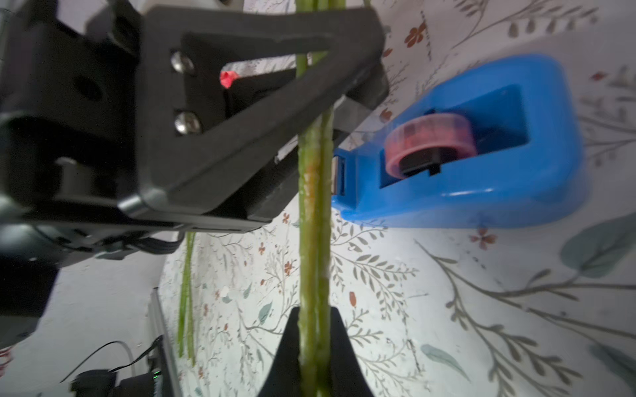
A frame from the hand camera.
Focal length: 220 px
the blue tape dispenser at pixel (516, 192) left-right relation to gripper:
right
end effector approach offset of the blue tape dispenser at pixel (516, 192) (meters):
0.006
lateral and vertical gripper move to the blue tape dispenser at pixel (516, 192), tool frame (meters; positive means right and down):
0.068, -0.055
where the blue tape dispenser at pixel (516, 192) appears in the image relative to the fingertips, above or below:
above
